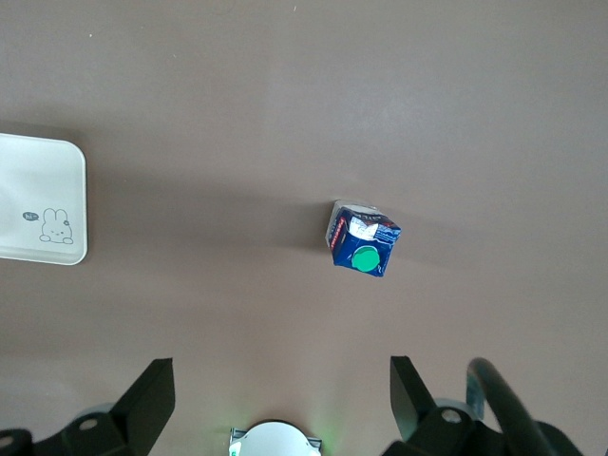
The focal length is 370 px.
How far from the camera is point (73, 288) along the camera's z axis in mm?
679

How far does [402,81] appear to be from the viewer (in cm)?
58.8

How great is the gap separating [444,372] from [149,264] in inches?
23.41

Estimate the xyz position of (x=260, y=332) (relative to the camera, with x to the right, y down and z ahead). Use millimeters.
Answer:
(-86, 196, 696)

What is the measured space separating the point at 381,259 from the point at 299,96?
1.005 ft

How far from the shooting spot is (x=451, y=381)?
715 millimetres

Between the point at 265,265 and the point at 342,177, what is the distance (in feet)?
0.68

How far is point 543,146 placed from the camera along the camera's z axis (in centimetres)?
60.9

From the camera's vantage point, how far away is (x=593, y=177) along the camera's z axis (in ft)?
2.03

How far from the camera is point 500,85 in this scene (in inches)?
23.12

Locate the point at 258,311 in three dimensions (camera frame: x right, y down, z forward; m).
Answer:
(-0.088, 0.152, 0.685)

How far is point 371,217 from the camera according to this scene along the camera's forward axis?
1.653 ft

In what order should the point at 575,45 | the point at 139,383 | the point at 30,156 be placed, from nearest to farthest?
the point at 139,383
the point at 575,45
the point at 30,156

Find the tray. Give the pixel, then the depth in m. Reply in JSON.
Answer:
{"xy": [42, 199], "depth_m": 0.631}

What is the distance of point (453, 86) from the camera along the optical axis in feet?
1.93

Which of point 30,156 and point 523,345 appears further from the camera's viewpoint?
point 523,345

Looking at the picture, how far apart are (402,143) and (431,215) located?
5.28 inches

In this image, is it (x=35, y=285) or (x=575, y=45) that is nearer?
(x=575, y=45)
